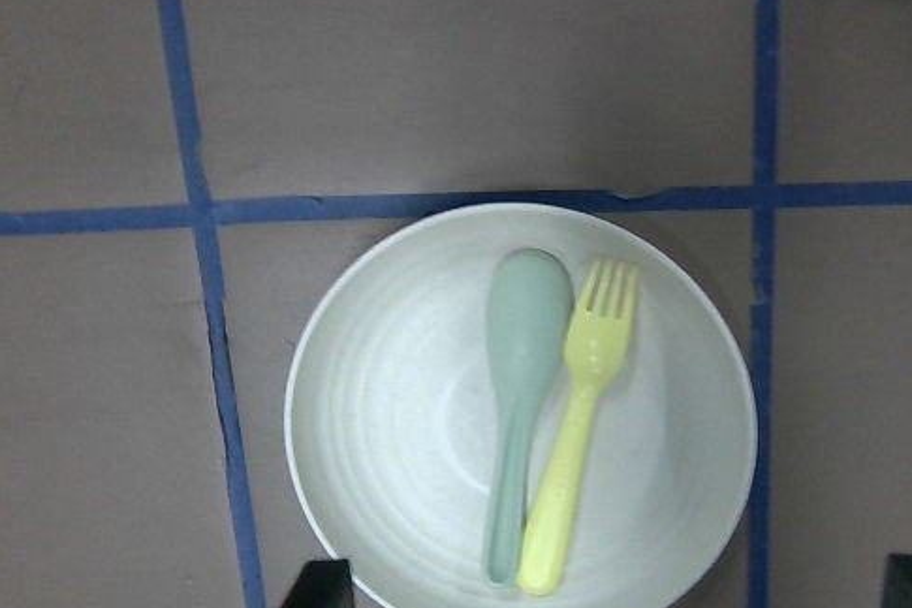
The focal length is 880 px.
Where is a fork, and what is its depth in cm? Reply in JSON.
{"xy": [595, 347], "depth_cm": 36.8}
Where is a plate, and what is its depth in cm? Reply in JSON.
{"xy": [390, 409], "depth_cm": 39.3}
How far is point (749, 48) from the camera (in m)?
0.35
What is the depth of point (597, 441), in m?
0.40
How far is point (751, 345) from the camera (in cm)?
38.8
